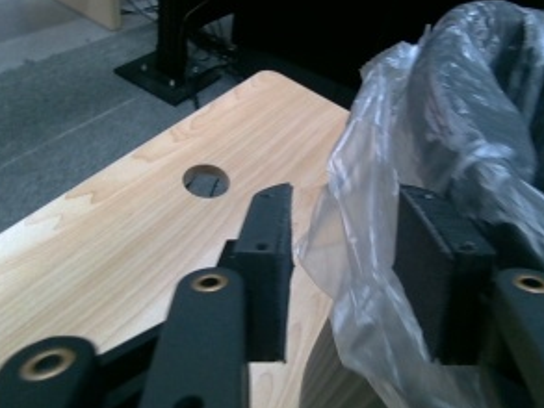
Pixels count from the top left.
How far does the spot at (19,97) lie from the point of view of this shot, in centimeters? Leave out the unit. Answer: 142.1
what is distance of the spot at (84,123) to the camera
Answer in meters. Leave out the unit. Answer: 1.393
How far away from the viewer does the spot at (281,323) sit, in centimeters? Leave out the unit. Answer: 8.2
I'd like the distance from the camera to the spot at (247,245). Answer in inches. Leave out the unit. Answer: 3.2
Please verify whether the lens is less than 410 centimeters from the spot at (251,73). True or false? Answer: true
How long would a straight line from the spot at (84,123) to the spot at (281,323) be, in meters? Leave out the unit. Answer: 1.479
